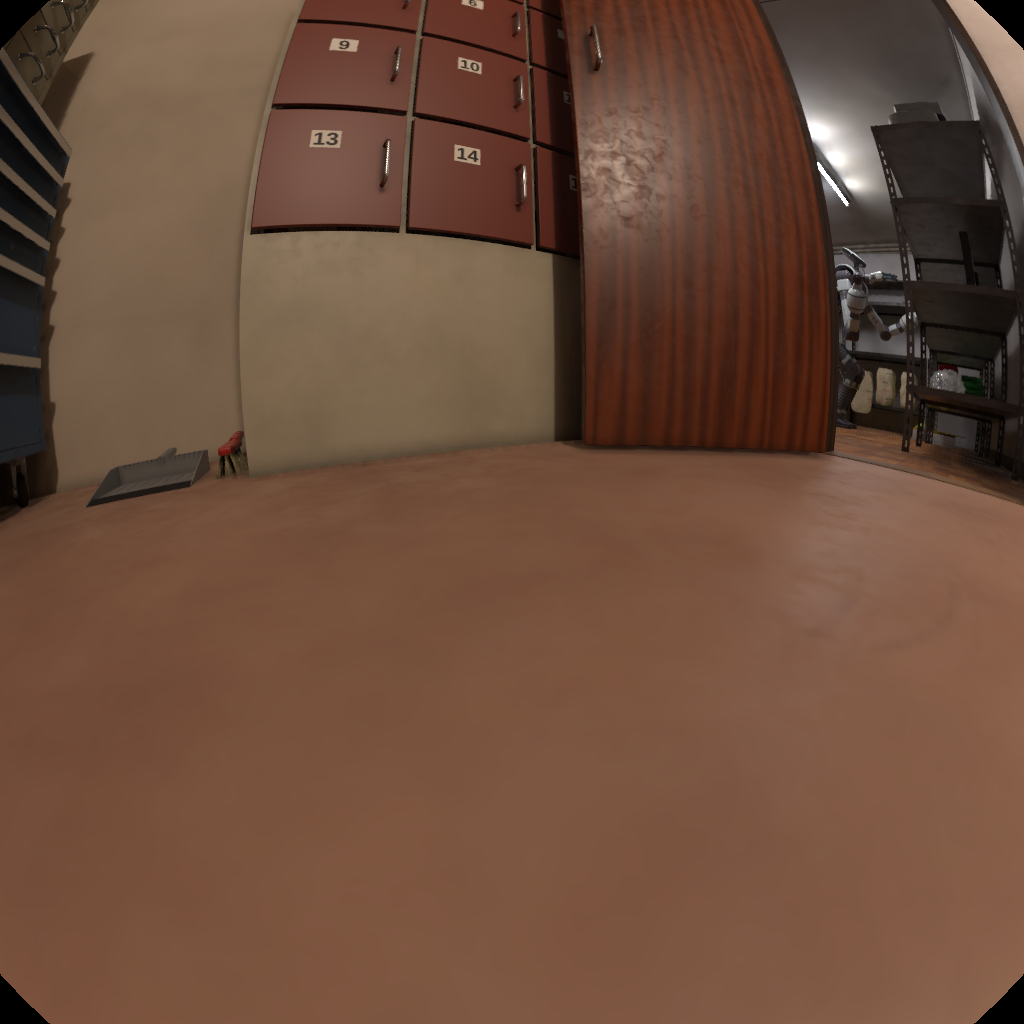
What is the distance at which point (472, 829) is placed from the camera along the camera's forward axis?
99mm

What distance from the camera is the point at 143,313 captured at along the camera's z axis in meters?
0.694

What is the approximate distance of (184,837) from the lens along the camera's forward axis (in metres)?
0.073

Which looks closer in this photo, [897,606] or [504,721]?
[504,721]

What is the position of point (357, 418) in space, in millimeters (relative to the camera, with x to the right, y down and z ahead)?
(-286, -173, 722)

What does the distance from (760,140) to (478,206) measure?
29.93 inches

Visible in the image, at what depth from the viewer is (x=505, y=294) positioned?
80.1 cm

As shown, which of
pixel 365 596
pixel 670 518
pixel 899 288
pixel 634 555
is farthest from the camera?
pixel 899 288

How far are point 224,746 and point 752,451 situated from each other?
1045 mm

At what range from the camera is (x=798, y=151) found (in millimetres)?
606

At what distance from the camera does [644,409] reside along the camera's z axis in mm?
810

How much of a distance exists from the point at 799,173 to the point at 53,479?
7.067 feet

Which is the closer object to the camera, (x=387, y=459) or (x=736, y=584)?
(x=736, y=584)

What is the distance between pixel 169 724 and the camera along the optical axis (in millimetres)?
119

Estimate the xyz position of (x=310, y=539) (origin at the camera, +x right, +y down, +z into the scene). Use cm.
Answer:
(-18.1, 2.5, 34.3)

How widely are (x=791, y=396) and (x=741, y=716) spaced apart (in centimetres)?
94.8

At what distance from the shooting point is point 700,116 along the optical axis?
59.6 cm

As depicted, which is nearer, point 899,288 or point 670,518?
point 670,518

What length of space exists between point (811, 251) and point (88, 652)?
135.3cm

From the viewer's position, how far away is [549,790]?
114mm

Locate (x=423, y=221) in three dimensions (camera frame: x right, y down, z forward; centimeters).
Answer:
(-17.2, -56.4, 65.9)

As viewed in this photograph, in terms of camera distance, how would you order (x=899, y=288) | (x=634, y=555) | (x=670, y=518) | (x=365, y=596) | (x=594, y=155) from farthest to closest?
(x=899, y=288), (x=594, y=155), (x=670, y=518), (x=634, y=555), (x=365, y=596)

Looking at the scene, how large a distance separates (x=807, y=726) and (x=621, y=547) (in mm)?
208
